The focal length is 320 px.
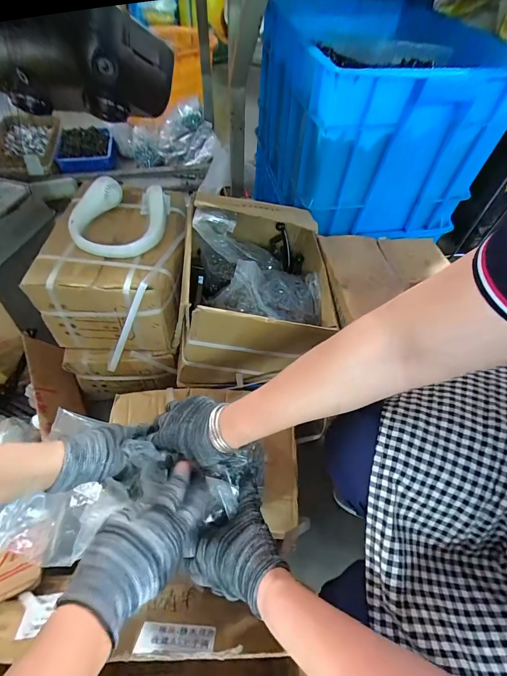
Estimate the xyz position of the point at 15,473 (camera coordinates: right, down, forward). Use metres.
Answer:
(-0.226, 0.129, 0.304)

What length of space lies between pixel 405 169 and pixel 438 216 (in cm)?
16.1

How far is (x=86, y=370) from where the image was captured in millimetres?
659

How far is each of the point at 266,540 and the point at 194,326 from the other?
0.287m

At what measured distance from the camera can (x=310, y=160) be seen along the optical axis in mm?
577

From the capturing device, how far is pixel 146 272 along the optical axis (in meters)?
0.553

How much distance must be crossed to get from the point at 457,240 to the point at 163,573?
999mm

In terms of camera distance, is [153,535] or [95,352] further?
[95,352]

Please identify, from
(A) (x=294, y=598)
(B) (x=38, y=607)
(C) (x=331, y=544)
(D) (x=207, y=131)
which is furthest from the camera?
(D) (x=207, y=131)

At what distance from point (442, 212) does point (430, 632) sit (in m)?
0.705

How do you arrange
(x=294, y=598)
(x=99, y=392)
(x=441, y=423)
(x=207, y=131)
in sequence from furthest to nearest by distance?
1. (x=207, y=131)
2. (x=99, y=392)
3. (x=441, y=423)
4. (x=294, y=598)

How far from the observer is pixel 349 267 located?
0.562m

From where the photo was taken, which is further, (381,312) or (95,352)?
(95,352)

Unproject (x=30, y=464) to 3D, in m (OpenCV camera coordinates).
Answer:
(-0.219, 0.124, 0.315)

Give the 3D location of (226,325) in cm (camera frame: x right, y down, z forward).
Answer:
(-3.9, -1.9, 46.9)

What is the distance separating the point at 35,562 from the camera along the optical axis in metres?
0.406

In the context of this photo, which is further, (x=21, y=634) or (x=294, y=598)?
(x=21, y=634)

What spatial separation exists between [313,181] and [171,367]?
45.7 cm

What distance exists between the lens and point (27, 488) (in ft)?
1.014

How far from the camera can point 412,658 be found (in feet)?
0.825

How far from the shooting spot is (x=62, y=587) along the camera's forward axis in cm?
40.6

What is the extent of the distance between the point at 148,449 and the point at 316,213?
1.691 ft

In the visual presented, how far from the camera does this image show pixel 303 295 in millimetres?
556
